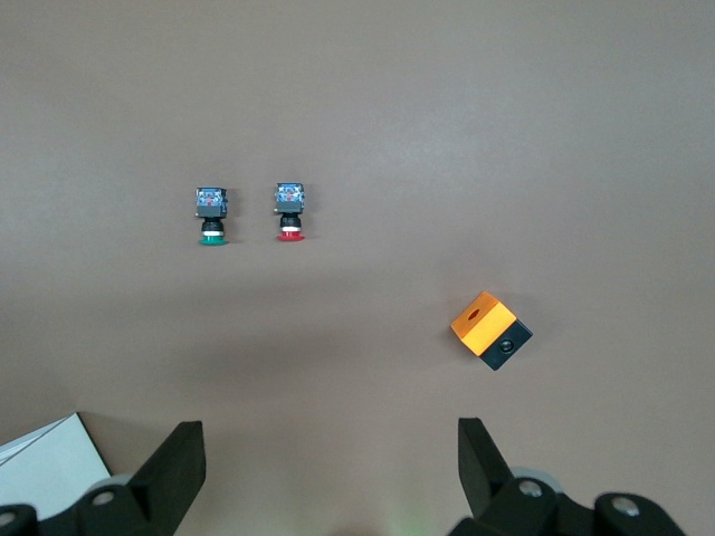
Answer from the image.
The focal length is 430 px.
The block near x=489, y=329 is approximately 8.6 centimetres in width.
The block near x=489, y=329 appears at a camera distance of 56.4 centimetres.
